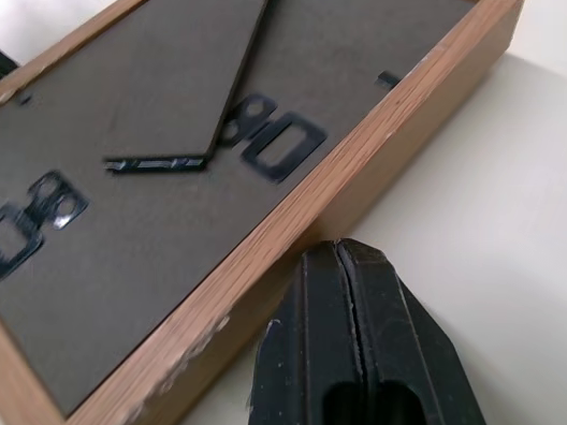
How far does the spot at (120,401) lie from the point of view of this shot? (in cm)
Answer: Around 8 centimeters.
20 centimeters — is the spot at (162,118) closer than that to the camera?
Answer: Yes.
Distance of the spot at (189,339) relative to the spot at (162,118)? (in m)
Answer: Around 0.06 meters.
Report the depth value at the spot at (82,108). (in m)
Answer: Around 0.13 meters.
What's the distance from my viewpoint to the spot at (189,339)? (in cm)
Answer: Around 8 centimeters.
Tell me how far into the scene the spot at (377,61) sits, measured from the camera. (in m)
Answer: Around 0.11 meters.
